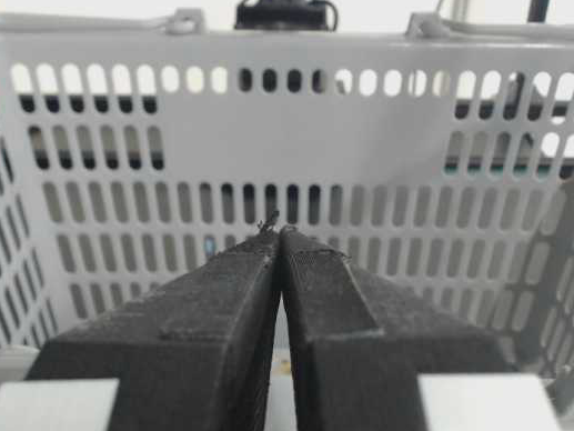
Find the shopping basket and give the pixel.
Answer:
(396, 174)

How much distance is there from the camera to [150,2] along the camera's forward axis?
39.88 inches

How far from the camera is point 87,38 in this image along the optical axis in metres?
0.39

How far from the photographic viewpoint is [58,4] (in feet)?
3.38

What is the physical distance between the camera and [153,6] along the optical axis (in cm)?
101.5
